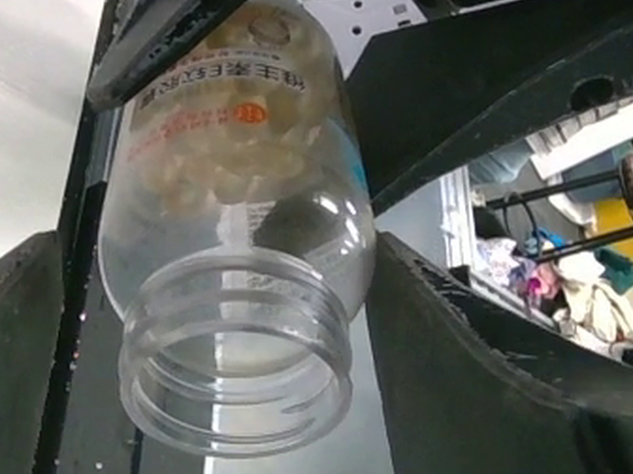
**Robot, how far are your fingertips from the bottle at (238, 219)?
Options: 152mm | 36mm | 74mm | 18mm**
36mm

